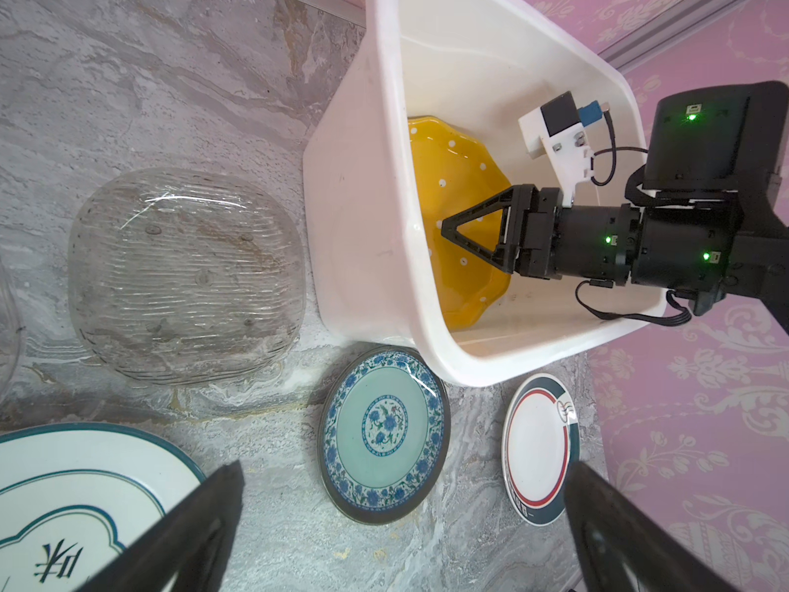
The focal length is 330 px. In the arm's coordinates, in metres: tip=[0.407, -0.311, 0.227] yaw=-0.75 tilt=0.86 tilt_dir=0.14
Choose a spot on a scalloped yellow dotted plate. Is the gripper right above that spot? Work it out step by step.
Scalloped yellow dotted plate: pixel (449, 169)
Where the gripper would land: (240, 397)
Offset right in the image ≈ 0.173 m
Offset up in the image ≈ 0.206 m
Image right, in the arm's axes = (cos(yaw), sin(yaw)) = (cos(-0.75), sin(-0.75)) = (0.732, -0.682)
Image up, in the arm's axes = (-sin(yaw), cos(yaw)) = (0.682, 0.732)
Move = offset right * image right + offset up * image up = 0.173 * (0.732, -0.682) + 0.206 * (0.682, 0.732) = (0.267, 0.033) m
Goal = tip + move = (0.407, -0.311) + (0.267, 0.033) = (0.674, -0.278) m
Length of the move = sqrt(0.267^2 + 0.033^2) = 0.269 m
Lined up (within 0.02 m)? 0.269 >= 0.02, so no
